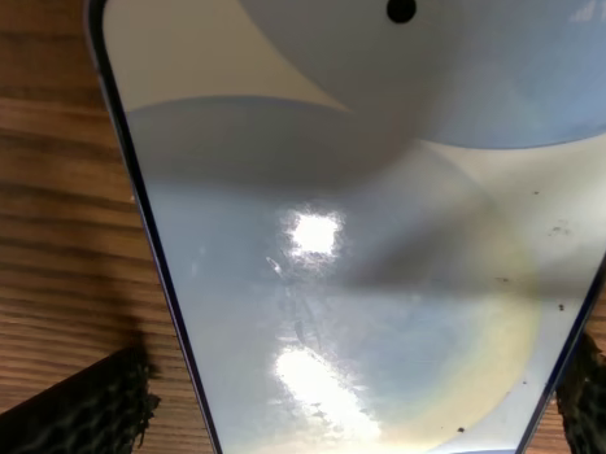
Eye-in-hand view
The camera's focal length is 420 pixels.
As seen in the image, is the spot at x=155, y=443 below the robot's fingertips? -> yes
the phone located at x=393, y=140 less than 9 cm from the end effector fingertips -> yes
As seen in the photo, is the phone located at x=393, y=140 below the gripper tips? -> no
